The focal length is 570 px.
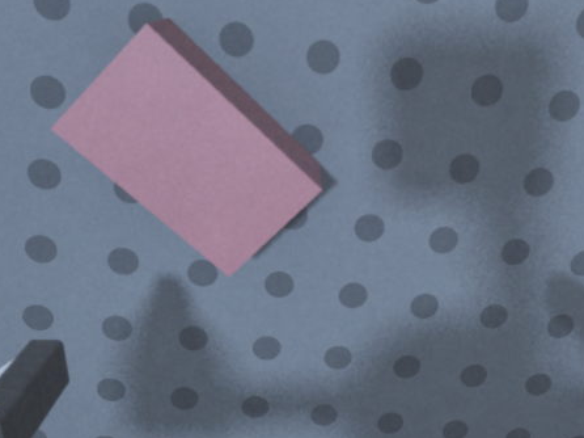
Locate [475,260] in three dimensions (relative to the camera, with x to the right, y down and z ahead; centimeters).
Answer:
(5.6, 1.3, 17.0)

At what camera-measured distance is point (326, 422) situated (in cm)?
19.5

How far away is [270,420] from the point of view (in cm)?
19.4

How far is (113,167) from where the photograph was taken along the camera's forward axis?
13.7 centimetres

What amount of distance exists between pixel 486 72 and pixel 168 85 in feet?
0.27

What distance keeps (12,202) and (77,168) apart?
0.02 m

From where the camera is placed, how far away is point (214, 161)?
0.14m

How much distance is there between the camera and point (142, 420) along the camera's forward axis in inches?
7.65

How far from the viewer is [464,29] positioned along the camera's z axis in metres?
0.14

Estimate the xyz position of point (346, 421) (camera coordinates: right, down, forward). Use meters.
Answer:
(0.019, 0.068, 0.194)

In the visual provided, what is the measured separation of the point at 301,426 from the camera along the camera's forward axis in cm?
19.5

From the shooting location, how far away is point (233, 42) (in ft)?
0.48

